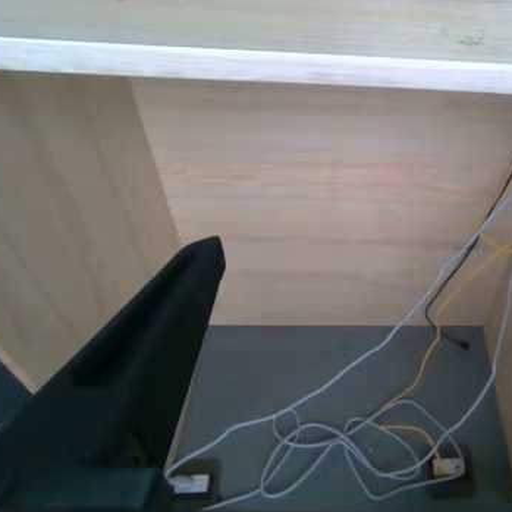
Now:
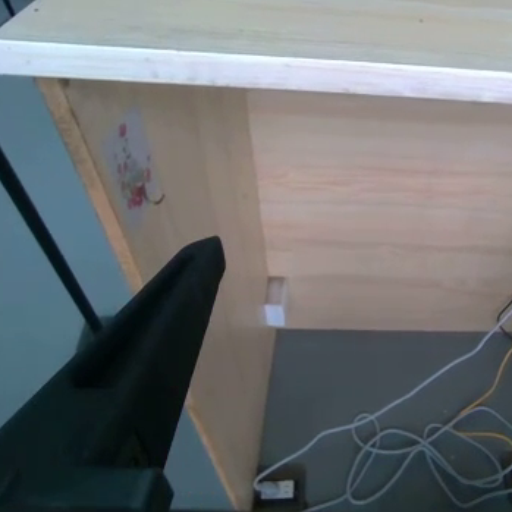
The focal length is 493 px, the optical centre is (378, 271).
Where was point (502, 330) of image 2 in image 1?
[430, 324]
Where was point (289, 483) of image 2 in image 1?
[204, 477]
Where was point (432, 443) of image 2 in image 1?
[350, 437]
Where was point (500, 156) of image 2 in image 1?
[396, 147]
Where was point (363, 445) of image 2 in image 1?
[281, 438]
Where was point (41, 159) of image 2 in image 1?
out of view
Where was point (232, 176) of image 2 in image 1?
[106, 168]
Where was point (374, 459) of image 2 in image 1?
[291, 453]
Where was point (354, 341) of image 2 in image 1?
[282, 335]
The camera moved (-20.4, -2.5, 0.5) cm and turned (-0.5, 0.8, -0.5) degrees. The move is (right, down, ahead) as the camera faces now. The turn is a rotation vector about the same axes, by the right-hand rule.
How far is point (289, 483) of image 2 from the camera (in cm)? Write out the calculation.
In image 1: (204, 477)
Lens distortion: small
Without the rotation = (204, 477) rotated by (0.5, -0.8, 0.5) degrees = (195, 471)
Disparity in x = 195 - 289 = -94 px
Pixels from centre = 195 - 378 = -183 px
Depth = (focal length * move right - pixels from centre * move ahead) / disparity = (493 * (-20.4) - (-183) * 0.5) / (-94) = (-10057.2 - (-91.5)) / (-94) = -9965.7 / (-94) = 106.0 cm
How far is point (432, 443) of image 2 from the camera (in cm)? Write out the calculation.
In image 1: (350, 437)
Lens distortion: small
Without the rotation = (350, 437) rotated by (0.5, -0.8, 0.5) degrees = (342, 432)
Disparity in x = 342 - 432 = -90 px
Pixels from centre = 342 - 378 = -36 px
Depth = (focal length * move right - pixels from centre * move ahead) / disparity = (493 * (-20.4) - (-36) * 0.5) / (-90) = (-10057.2 - (-18)) / (-90) = -10039.2 / (-90) = 111.5 cm
